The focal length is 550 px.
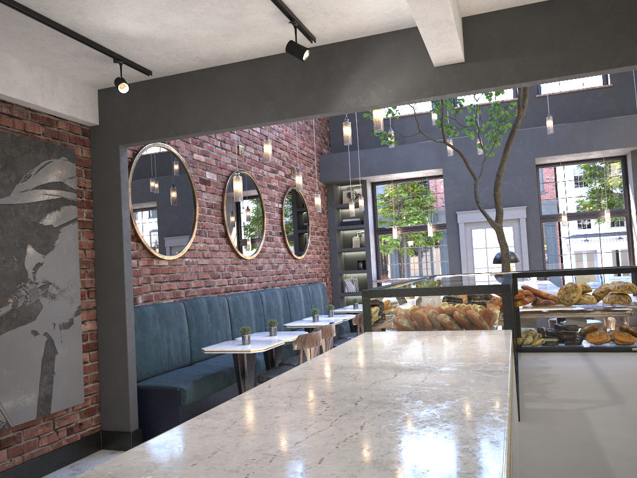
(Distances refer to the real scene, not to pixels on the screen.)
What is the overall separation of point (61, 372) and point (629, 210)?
29.2 ft

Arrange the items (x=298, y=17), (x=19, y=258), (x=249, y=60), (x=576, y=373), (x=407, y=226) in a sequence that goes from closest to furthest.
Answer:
(x=576, y=373) → (x=298, y=17) → (x=19, y=258) → (x=249, y=60) → (x=407, y=226)

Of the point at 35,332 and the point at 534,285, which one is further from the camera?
the point at 35,332

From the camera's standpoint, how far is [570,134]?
350 inches

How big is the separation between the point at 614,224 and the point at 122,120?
26.8ft

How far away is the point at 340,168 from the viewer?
33.4ft

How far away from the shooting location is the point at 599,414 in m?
1.83

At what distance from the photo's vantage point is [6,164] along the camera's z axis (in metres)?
3.84

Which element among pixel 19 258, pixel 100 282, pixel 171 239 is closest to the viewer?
pixel 19 258

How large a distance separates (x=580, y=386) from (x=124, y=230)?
3608 millimetres

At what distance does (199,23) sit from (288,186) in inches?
209

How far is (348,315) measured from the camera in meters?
7.21

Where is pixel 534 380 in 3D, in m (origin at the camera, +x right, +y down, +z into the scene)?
(0.94, 0.59, 2.40)

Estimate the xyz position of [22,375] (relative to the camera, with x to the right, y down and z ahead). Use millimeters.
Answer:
(-2059, 914, 3841)

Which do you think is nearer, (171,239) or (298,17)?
(298,17)

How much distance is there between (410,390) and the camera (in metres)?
1.03

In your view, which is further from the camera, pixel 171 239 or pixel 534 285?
pixel 171 239

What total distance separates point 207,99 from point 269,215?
3823mm

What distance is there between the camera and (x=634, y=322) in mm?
2938

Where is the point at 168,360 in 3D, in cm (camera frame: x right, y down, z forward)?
(-141, 109, 517)

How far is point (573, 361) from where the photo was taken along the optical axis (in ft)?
9.07

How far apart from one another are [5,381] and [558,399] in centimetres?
344

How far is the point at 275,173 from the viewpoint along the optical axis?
27.5 feet
